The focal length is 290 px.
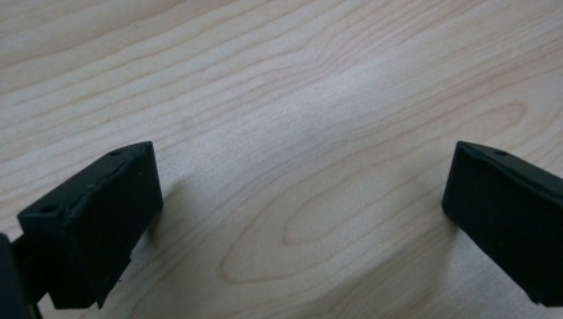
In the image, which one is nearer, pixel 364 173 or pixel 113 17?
pixel 364 173

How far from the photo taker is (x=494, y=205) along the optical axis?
69mm

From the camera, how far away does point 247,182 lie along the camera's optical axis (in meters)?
0.100

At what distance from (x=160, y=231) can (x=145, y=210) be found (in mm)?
20

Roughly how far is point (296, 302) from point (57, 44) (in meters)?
0.141

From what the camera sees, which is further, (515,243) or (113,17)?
(113,17)

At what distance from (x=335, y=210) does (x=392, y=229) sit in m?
0.019

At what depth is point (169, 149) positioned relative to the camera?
0.105 m

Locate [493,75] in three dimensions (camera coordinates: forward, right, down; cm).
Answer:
(11.9, 8.8, -3.5)

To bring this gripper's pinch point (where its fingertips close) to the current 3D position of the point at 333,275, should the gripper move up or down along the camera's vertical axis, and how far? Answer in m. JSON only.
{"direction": "down", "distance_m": 0.034}

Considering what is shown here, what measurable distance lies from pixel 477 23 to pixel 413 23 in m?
0.029

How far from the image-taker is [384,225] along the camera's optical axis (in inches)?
3.74

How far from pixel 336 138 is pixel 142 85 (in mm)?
79

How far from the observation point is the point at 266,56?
0.121 metres

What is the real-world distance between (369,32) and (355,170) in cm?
6.6

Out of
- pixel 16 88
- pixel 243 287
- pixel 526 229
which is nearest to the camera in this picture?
pixel 526 229

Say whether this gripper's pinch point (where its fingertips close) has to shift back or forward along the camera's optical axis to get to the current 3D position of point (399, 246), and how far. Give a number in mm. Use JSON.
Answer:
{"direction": "back", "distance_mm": 19}

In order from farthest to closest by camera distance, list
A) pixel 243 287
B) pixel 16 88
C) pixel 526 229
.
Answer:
pixel 16 88, pixel 243 287, pixel 526 229

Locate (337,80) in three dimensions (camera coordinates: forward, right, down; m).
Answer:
(0.117, 0.023, -0.032)

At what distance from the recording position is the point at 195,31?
0.126 m

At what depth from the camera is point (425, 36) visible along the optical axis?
4.96 inches

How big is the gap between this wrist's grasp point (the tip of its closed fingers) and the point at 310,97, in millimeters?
26

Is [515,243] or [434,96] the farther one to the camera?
[434,96]

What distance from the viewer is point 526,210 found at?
6.1cm

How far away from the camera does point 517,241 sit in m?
0.064

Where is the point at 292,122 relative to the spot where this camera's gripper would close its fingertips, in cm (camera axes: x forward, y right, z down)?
(-0.2, -0.6, -1.6)

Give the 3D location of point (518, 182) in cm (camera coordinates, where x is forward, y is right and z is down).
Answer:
(6.3, 5.2, 0.5)
